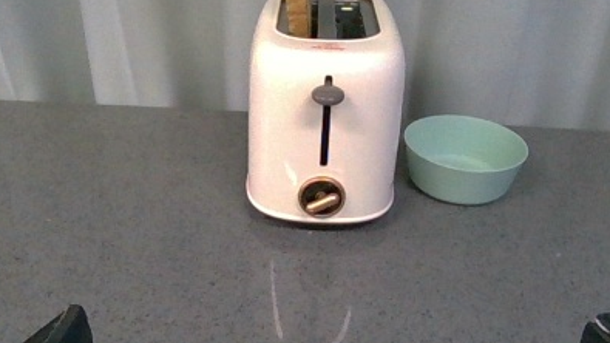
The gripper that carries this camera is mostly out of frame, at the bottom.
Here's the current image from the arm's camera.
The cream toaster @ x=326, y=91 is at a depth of 45.5 cm.
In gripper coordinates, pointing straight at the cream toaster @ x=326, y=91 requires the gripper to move down.
